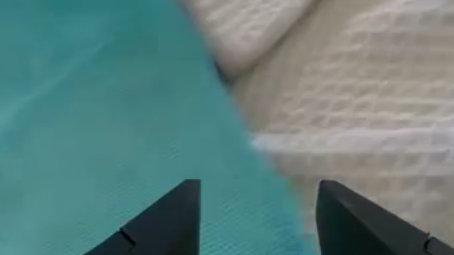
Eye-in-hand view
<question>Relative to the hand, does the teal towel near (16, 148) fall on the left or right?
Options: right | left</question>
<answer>left</answer>
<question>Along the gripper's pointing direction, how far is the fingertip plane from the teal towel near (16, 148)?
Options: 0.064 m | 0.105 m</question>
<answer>0.105 m</answer>
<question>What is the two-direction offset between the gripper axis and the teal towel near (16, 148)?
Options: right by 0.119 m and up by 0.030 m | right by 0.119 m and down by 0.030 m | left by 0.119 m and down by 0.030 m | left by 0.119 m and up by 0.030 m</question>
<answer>left by 0.119 m and down by 0.030 m</answer>
